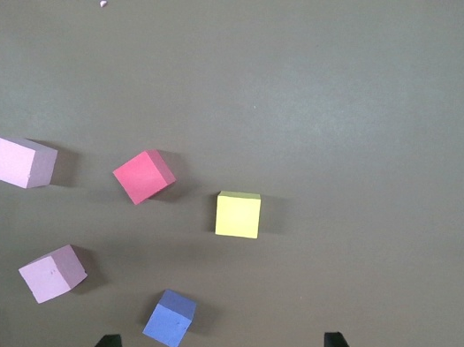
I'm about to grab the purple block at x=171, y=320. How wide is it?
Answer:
About 6 centimetres.
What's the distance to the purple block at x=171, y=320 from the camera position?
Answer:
About 54 centimetres.
